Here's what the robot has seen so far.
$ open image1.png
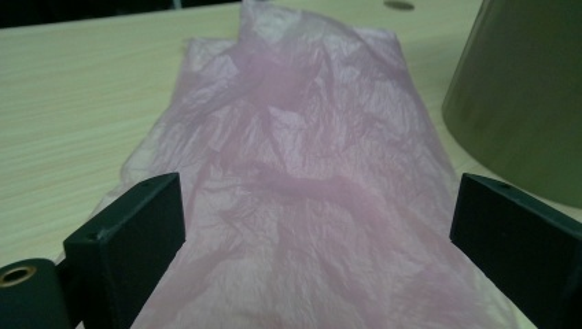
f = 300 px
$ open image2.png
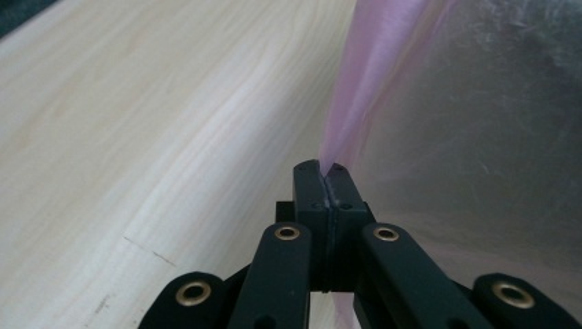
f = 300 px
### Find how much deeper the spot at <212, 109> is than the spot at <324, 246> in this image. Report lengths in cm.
19.2 cm

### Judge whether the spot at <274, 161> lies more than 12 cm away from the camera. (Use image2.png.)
yes

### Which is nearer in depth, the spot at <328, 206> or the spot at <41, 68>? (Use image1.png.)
the spot at <328, 206>

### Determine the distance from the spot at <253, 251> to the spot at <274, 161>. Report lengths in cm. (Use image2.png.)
7.7 cm

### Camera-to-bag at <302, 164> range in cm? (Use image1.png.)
21.6 cm

